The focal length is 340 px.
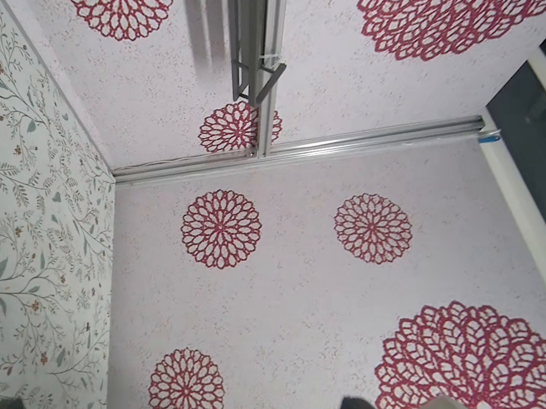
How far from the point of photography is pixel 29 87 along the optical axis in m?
0.476

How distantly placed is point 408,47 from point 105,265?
750 mm

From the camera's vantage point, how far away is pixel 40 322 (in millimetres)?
429

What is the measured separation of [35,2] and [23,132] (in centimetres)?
21.7

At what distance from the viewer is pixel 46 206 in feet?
1.591

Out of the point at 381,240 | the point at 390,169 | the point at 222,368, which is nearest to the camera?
the point at 222,368

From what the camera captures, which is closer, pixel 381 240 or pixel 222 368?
pixel 222 368

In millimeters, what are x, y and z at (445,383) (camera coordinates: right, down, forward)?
(330, 341, 785)

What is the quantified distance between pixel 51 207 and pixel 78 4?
32.3cm

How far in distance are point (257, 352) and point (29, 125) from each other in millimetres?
625

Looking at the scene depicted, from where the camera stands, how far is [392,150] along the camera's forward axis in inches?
39.03

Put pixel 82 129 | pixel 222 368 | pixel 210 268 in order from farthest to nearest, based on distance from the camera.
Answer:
pixel 210 268 > pixel 222 368 > pixel 82 129

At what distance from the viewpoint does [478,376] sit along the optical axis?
798 millimetres

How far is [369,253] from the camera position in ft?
2.872

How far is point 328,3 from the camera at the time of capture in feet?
2.082

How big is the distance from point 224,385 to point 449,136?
79.9cm

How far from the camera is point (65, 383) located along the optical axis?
1.567 ft

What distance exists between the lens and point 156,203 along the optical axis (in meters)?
0.888

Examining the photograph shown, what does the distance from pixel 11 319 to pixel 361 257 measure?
730 millimetres

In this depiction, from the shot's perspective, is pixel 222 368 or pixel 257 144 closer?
pixel 222 368

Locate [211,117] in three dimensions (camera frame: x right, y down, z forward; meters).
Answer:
(-0.154, -0.194, 0.814)

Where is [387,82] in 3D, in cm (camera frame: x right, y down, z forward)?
(22.7, -24.3, 83.3)

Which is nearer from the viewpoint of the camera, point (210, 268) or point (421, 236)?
point (210, 268)
